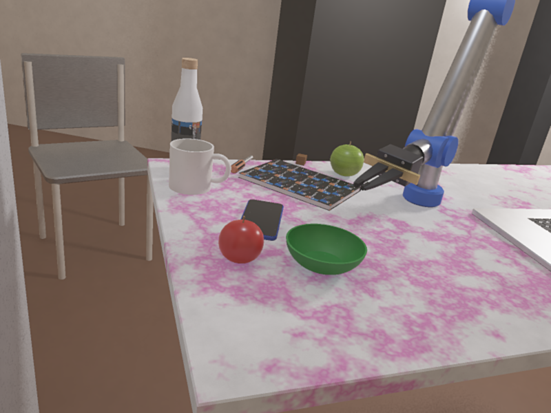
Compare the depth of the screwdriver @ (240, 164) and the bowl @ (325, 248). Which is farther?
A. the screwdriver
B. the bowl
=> A
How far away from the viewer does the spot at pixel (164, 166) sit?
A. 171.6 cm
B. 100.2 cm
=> B
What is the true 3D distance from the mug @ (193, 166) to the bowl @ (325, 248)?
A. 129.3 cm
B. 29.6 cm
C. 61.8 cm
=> B
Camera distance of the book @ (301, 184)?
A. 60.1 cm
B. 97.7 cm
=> B
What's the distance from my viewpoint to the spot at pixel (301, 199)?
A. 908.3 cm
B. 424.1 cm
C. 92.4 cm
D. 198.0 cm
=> C
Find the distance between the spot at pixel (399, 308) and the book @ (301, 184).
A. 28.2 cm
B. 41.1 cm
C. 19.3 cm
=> B
